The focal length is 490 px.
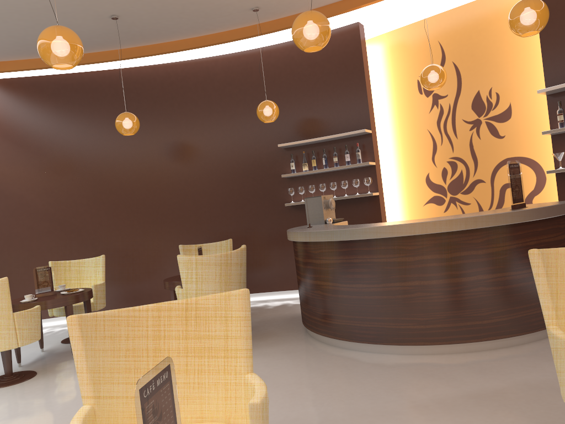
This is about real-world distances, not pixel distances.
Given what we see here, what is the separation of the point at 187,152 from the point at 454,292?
4.90 m

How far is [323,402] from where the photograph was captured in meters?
3.32

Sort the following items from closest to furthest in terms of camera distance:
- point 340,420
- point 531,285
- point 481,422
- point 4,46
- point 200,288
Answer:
point 481,422, point 340,420, point 531,285, point 200,288, point 4,46

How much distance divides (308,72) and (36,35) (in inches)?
147

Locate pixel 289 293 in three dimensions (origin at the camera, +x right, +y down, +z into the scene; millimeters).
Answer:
(114, 1250, 7513)

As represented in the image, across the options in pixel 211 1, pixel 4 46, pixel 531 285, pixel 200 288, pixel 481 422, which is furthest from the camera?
pixel 4 46

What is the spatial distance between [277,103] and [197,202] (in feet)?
6.41

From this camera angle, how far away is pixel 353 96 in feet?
22.7

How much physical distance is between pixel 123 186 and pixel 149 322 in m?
5.84

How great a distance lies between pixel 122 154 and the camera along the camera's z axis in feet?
24.9

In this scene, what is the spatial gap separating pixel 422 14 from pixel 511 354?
5.09 metres

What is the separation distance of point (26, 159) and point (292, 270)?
4.38 metres

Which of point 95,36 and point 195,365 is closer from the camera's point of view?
point 195,365

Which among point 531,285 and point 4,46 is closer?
point 531,285

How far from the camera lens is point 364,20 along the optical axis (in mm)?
7006

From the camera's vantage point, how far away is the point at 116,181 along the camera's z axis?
7.58m

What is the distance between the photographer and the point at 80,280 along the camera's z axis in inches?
258

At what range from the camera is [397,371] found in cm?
374

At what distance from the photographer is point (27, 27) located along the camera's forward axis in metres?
6.21

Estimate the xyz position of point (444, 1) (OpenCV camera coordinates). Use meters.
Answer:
(2.20, -2.86, 6.64)

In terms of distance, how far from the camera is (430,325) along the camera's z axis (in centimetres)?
399

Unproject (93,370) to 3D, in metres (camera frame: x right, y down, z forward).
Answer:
(-0.74, 0.62, 1.92)

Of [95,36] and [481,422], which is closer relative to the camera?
[481,422]
